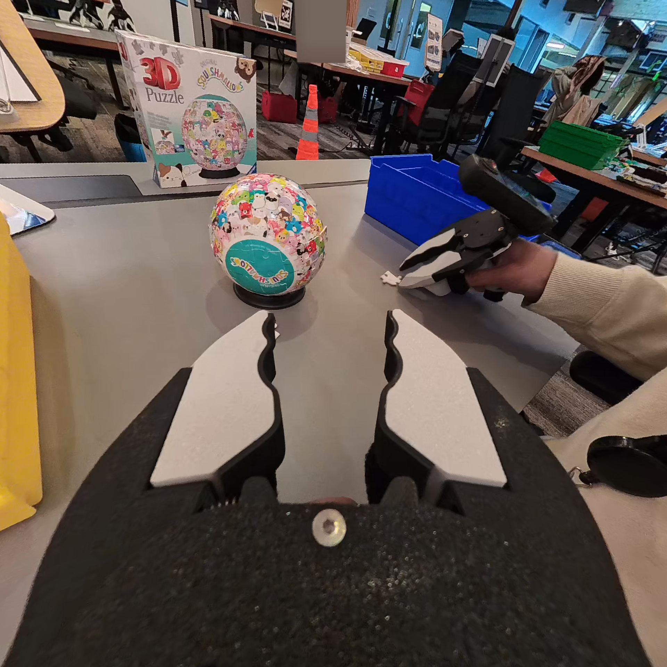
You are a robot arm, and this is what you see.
Guess how far the spot at pixel (x=666, y=259) is from the lens.
A: 27.6 inches
B: 54.9 inches
C: 109.3 inches
Answer: C
From the camera's point of view, which is nearer: the spot at pixel (x=263, y=148) or the spot at pixel (x=0, y=348)?
A: the spot at pixel (x=263, y=148)
B: the spot at pixel (x=0, y=348)
Answer: B
Is the spot at pixel (x=175, y=422) more in the foreground than the spot at pixel (x=372, y=44)?
A: Yes
B: No
Answer: A
What's the distance between the spot at pixel (x=175, y=422) and the spot at pixel (x=372, y=44)?
A: 510.8 inches
B: 274.9 inches
C: 949.4 inches
Answer: B
From this vantage point, how far off is the spot at pixel (x=317, y=627)?
A: 2.6 inches
B: 1.5 inches
Answer: B
Compute the norm of the vector from the spot at pixel (x=639, y=567) to the spot at pixel (x=666, y=259).
A: 163.0 inches
B: 50.5 inches
C: 90.7 inches
Answer: A
Quick one: depth of the spot at pixel (x=639, y=567)?
A: 10.3 inches
B: 5.1 inches
C: 7.3 inches
Answer: C
